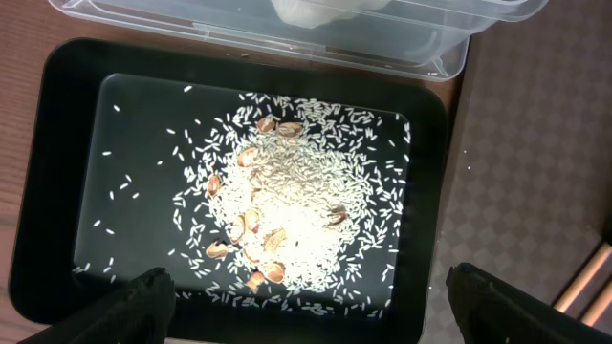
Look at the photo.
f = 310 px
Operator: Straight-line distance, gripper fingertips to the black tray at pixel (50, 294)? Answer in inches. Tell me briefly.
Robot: Around 8.7 inches to the black tray at pixel (50, 294).
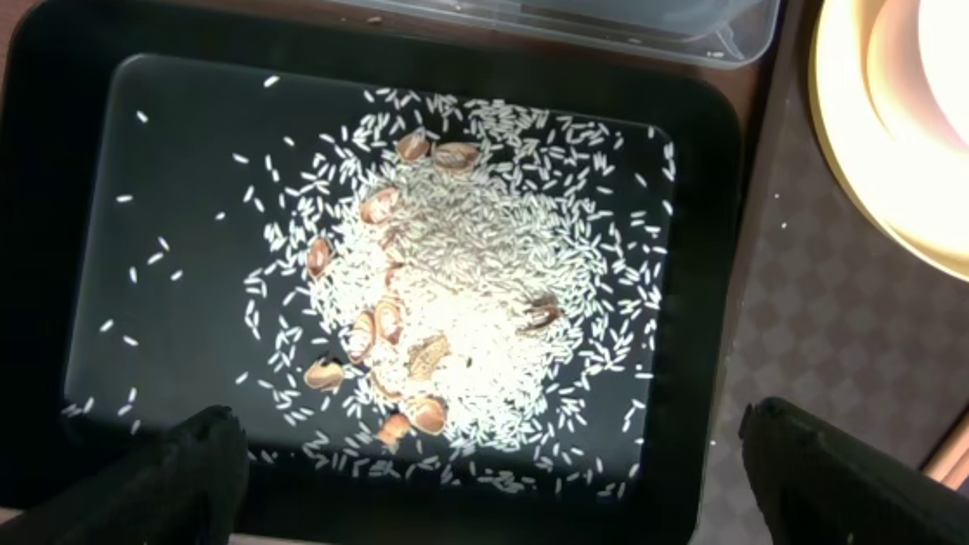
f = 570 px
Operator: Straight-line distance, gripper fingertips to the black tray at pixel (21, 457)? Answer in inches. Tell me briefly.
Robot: Around 8.7 inches to the black tray at pixel (21, 457).
